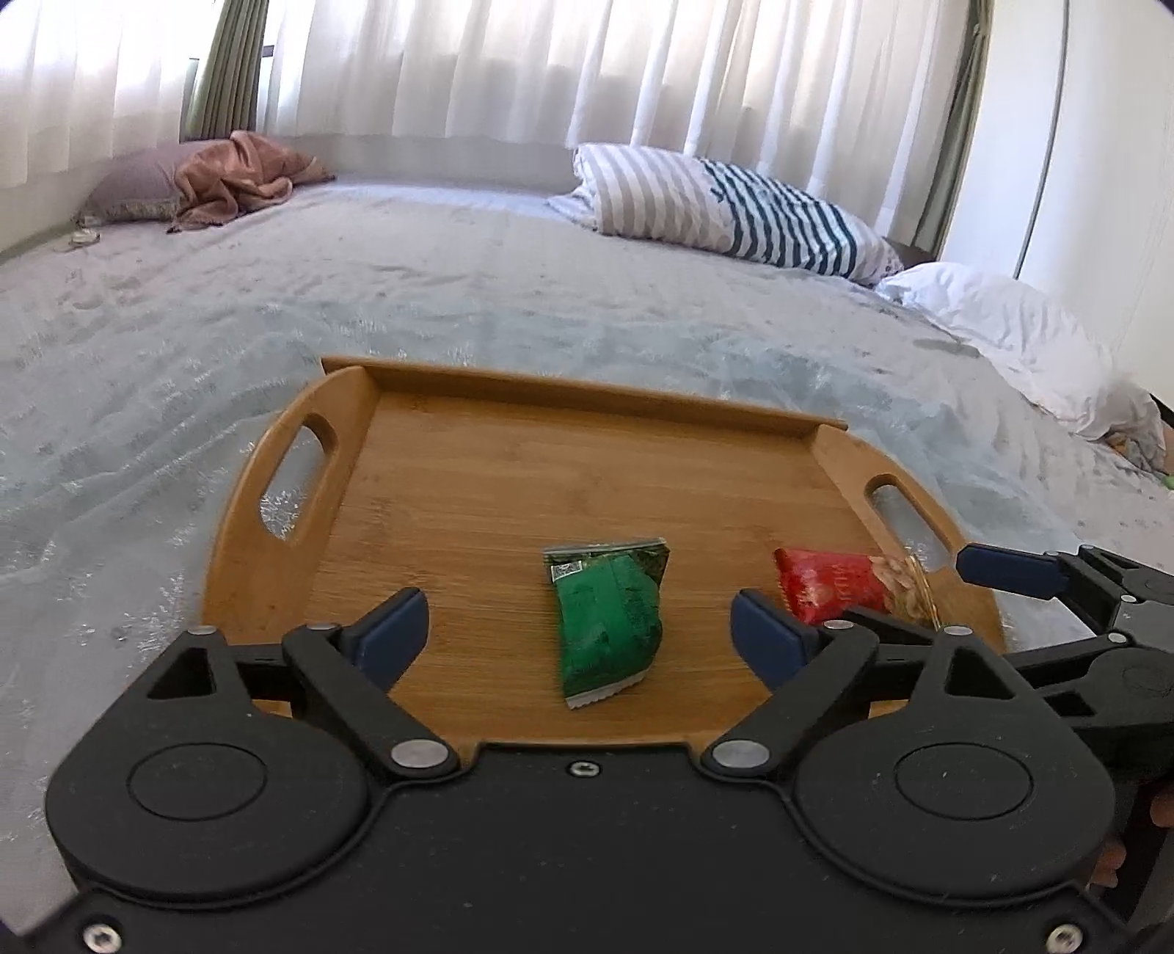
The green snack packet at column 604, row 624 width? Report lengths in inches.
Roughly 1.5 in.
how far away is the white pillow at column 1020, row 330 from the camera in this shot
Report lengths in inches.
The depth is 35.8 in.
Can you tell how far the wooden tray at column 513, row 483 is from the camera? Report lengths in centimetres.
About 27.8 cm.
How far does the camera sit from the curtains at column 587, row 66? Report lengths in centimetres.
The camera is 126.6 cm from the curtains at column 587, row 66.
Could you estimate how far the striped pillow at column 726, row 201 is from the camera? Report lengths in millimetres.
Close to 1140 mm.
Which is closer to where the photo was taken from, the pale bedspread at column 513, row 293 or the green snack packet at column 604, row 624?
Should be the green snack packet.
